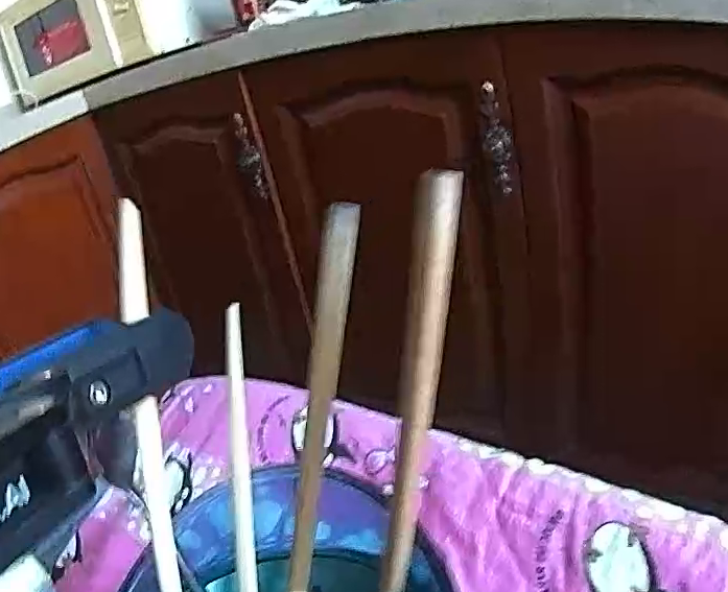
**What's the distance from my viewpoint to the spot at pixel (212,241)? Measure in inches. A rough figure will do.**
45

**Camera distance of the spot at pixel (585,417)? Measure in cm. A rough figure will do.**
90

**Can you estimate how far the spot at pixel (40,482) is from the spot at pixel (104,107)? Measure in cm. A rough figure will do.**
118

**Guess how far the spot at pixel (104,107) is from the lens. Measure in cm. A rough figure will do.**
110

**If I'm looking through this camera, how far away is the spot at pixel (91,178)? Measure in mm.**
1140

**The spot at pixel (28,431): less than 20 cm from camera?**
Yes.

